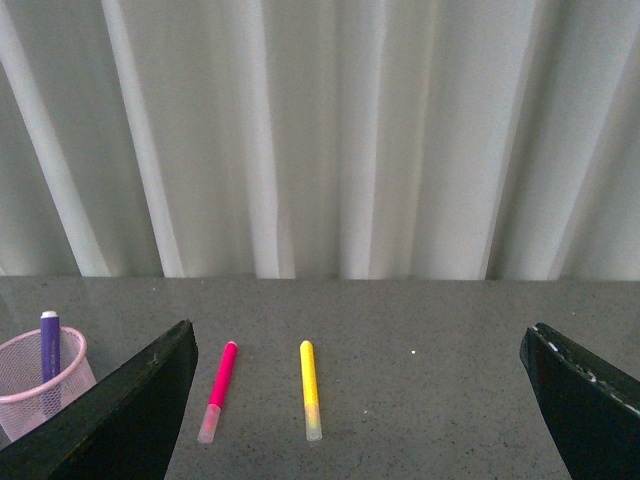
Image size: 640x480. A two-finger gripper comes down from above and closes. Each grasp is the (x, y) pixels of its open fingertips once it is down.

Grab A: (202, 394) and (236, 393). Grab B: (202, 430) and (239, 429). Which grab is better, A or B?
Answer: A

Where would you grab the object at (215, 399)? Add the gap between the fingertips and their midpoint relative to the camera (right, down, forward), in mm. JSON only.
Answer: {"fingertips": [[207, 383], [237, 384]], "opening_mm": 35, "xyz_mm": [-113, 160, 458]}

